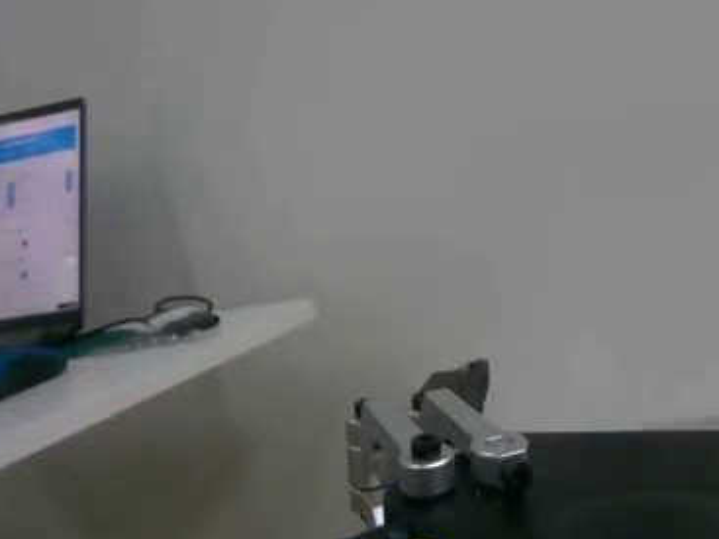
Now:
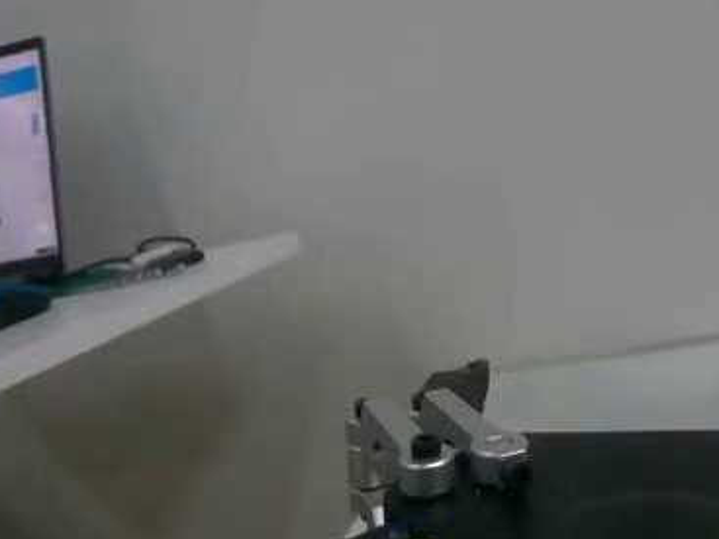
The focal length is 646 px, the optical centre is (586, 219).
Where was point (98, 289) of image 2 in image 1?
[114, 351]
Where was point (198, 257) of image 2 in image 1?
[214, 322]
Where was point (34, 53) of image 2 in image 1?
[74, 113]
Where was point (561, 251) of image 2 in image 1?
[575, 325]
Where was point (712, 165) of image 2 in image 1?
out of view
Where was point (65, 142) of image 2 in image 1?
[96, 196]
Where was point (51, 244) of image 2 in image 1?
[73, 299]
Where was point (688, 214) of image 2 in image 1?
[705, 293]
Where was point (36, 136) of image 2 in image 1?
[69, 192]
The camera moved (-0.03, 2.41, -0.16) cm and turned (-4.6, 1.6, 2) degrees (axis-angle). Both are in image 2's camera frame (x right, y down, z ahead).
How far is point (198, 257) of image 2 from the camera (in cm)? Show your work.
Match in image 1: (214, 322)
Lens distortion: small
With the camera's turn undone = (214, 322) rotated by (4.6, -1.6, -2) degrees = (197, 284)
Shift in y = 284 - 257 = 27 px
Pixels from centre = 284 - 219 = 65 px
Depth = (focal length * move down - pixels from centre * move ahead) / shift = (646 * 2.41 - 65 * (-0.16)) / 27 = (1556.86 - (-10.4)) / 27 = 1567.26 / 27 = 58.0 cm
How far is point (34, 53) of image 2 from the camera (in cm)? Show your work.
Match in image 1: (74, 113)
Lens distortion: too large to triangulate
Depth: about 65.4 cm
